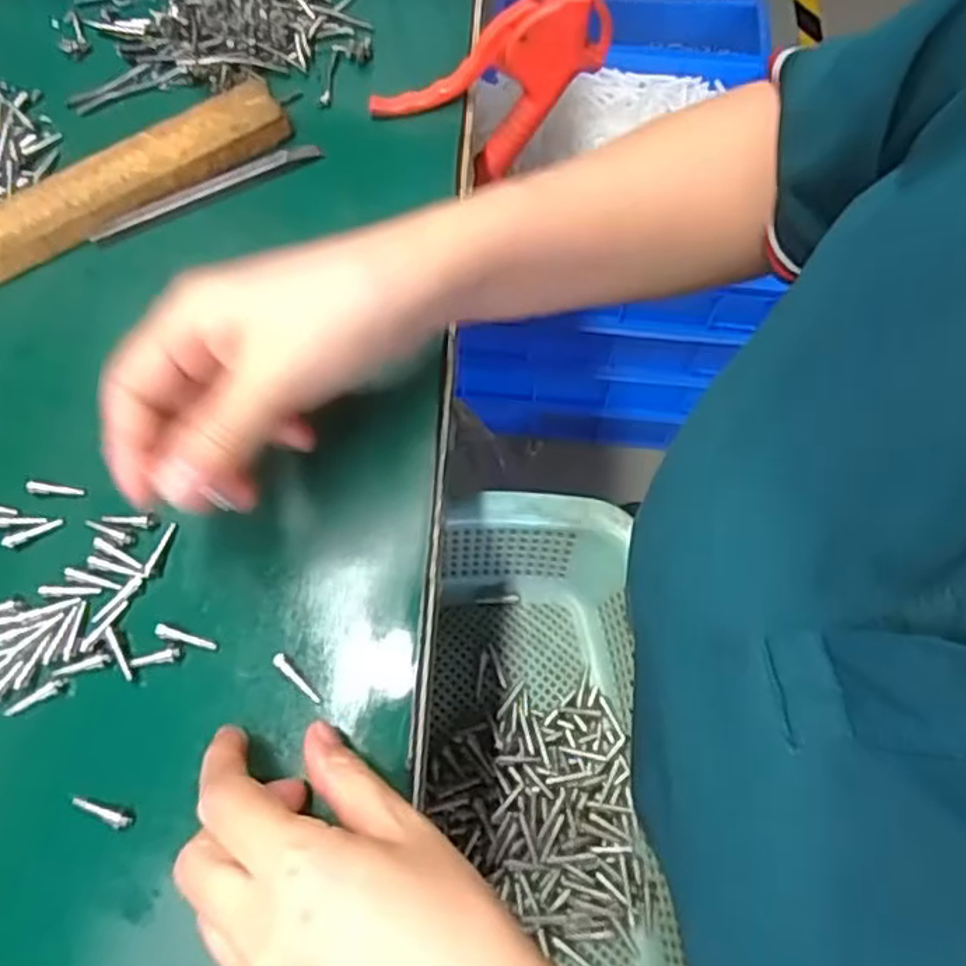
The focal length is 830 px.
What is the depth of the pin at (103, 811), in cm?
30.6
